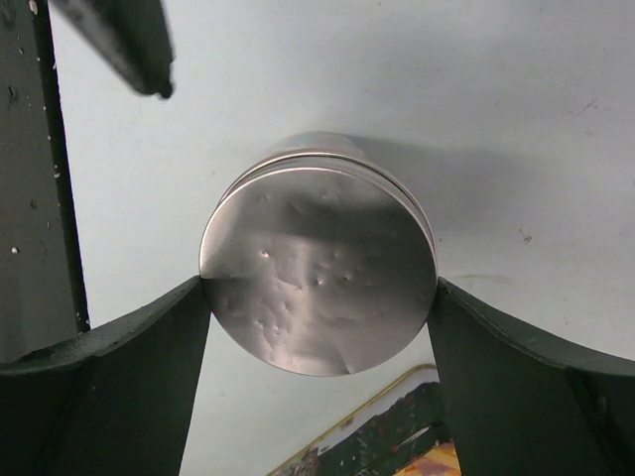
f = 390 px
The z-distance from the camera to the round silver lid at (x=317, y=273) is 13 cm.
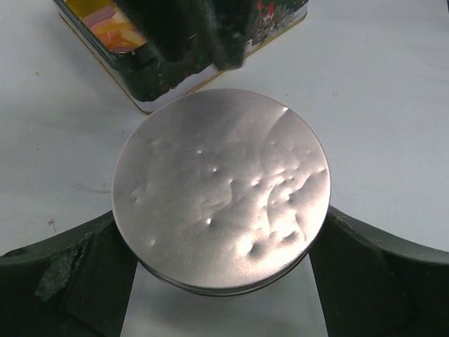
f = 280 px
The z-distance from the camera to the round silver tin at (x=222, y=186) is 10 cm.
